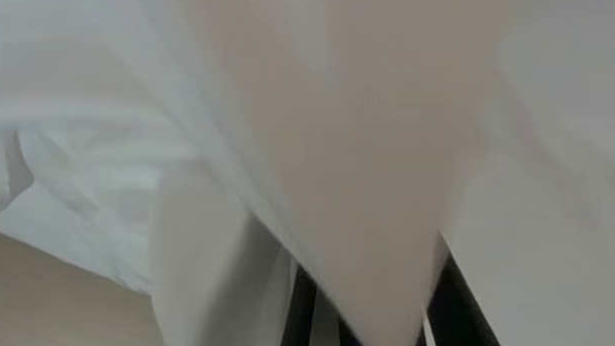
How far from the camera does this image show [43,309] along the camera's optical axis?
1413 millimetres

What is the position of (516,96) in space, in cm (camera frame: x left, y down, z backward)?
(-9.9, -3.5, -31.1)

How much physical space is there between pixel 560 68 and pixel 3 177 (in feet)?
1.267

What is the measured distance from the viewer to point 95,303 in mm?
1327

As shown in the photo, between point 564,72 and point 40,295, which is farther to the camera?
point 40,295

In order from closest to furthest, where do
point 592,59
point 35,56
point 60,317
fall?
point 592,59 < point 35,56 < point 60,317

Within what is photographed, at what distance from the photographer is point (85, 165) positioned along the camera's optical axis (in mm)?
433

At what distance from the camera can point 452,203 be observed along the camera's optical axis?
0.330 metres

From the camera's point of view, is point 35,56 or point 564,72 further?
point 35,56

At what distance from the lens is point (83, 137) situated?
0.419 meters

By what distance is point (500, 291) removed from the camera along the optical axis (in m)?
0.322

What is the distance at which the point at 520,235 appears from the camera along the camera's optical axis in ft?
1.032

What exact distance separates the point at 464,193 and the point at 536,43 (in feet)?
0.256

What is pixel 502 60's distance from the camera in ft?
1.030

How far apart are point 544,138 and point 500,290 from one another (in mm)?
78

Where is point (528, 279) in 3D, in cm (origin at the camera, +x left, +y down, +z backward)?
(-10.9, 5.3, -31.4)

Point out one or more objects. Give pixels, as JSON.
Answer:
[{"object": "duvet cloth", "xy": [334, 74]}]

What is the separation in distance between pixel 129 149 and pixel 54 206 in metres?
0.111
